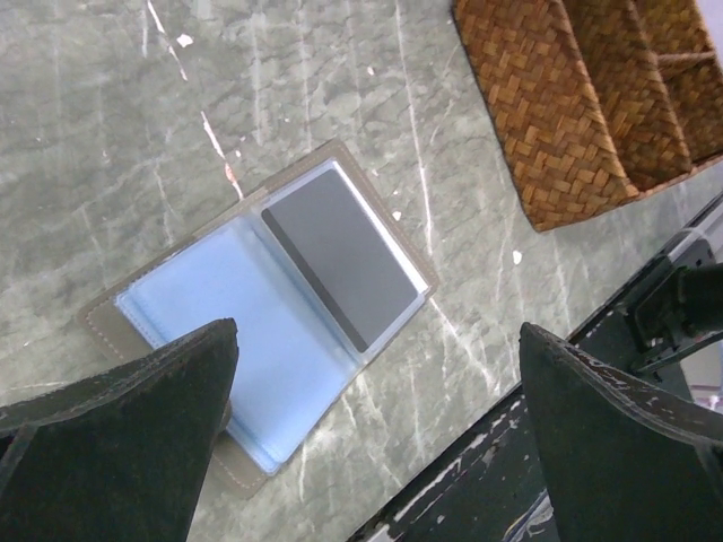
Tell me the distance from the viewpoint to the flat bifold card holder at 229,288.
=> 21.9 cm
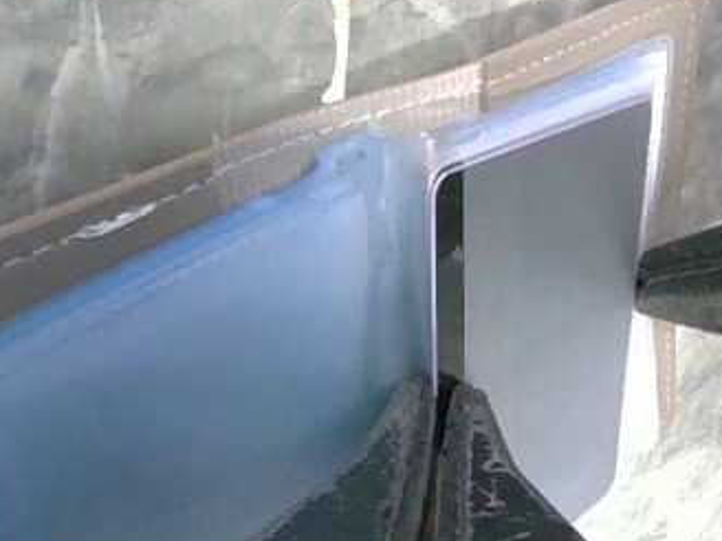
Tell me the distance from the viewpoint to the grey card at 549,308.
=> 16.7 cm
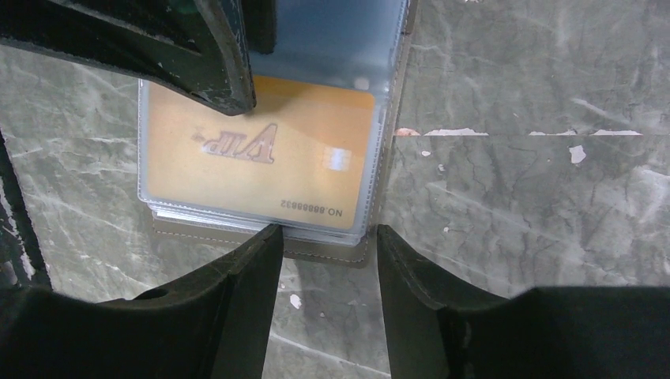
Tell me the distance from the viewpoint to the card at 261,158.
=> 13.5 cm
